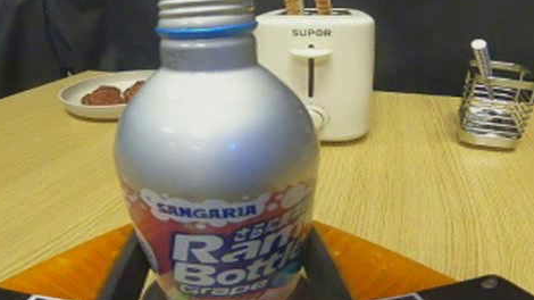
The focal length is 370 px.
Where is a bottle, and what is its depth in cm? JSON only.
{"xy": [215, 178], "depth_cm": 9.5}
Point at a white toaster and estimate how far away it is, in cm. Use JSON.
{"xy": [325, 69], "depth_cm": 37.0}
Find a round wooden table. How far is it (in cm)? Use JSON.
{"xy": [501, 214], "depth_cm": 21.4}
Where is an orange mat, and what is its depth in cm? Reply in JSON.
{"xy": [388, 269], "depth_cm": 9.7}
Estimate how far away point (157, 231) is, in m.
0.110
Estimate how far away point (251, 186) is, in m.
0.097
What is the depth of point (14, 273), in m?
0.195
